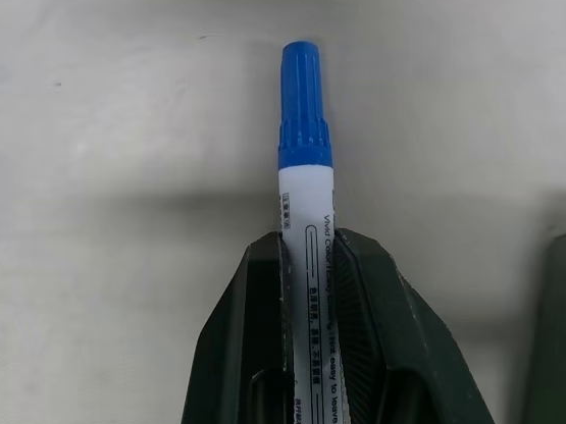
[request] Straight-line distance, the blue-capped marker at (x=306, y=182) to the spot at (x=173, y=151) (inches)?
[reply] Estimated: 1.4 inches.
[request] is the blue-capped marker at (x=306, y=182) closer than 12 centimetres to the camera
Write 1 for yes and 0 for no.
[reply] 1
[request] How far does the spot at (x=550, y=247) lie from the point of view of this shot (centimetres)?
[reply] The depth is 10.2 centimetres.
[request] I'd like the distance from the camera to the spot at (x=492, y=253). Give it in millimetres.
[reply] Somewhere near 101 millimetres.
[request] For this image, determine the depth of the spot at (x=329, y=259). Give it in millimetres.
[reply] Maybe 92 millimetres.
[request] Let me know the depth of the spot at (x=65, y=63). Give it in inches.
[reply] It's 4.1 inches away.
